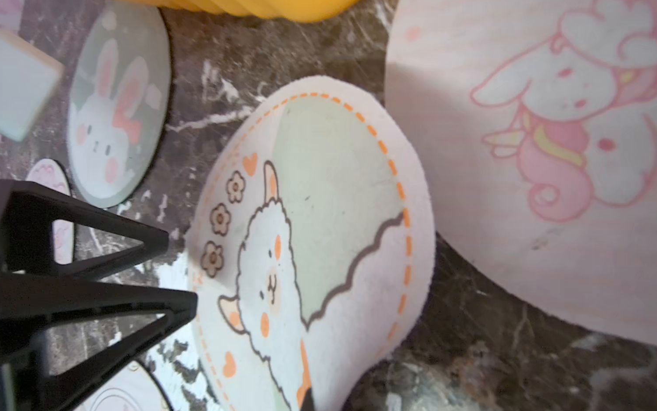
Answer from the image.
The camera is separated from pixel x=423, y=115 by 0.13 meters.
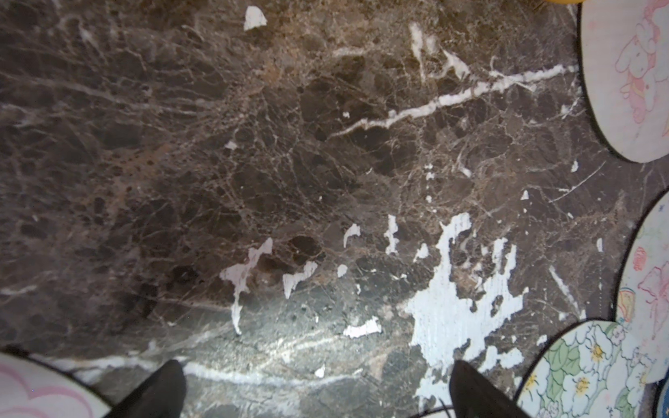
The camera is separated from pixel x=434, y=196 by 0.16 meters.
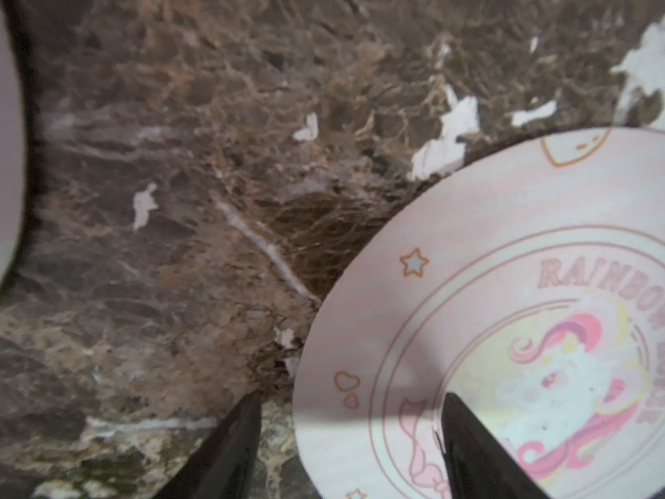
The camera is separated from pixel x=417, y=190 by 0.08 meters.
